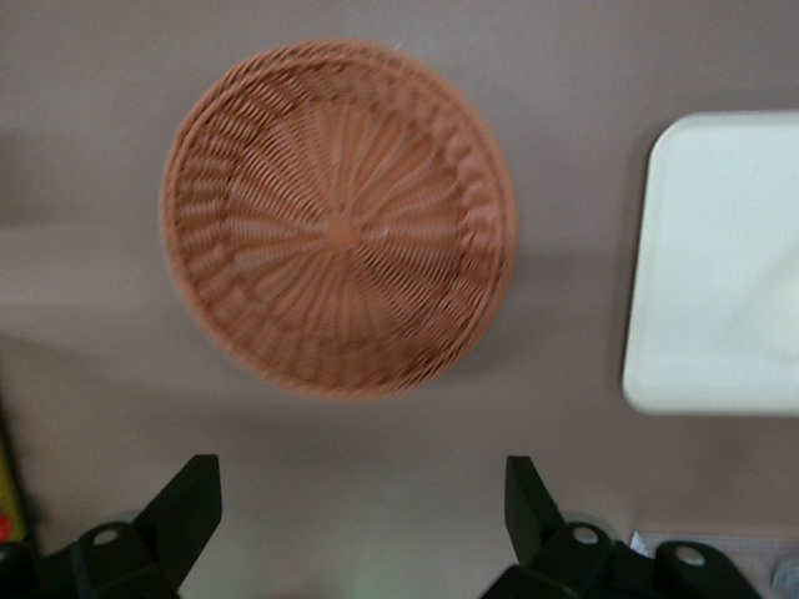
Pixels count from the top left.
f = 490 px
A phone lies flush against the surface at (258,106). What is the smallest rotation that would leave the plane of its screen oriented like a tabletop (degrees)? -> approx. 61 degrees
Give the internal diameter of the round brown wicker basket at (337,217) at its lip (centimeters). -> approx. 27.3 centimeters
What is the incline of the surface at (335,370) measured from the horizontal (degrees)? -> approx. 53 degrees
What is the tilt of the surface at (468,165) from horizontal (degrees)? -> approx. 64 degrees
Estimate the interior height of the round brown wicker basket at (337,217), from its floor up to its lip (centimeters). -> approx. 4.9 centimeters
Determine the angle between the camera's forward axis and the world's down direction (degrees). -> approx. 17 degrees
